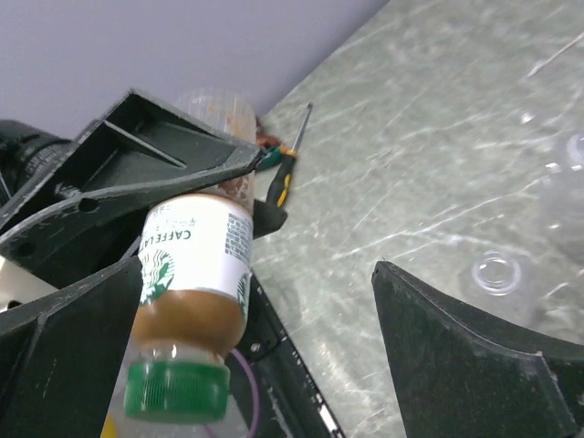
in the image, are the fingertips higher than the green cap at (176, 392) yes
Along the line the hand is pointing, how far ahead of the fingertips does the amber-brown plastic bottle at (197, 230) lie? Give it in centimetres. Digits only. 2.5
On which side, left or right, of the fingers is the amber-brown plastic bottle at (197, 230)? left
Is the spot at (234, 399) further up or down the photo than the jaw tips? down
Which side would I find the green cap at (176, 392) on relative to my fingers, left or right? left
